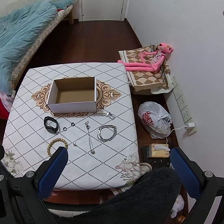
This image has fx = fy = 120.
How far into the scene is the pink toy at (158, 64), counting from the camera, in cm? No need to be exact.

approx. 80 cm

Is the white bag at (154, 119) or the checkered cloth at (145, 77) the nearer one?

the white bag

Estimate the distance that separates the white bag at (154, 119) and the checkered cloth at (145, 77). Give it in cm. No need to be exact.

approx. 35 cm

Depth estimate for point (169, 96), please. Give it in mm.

approx. 891 mm

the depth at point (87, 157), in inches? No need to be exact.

approx. 15 in

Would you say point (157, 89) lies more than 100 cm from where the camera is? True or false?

false

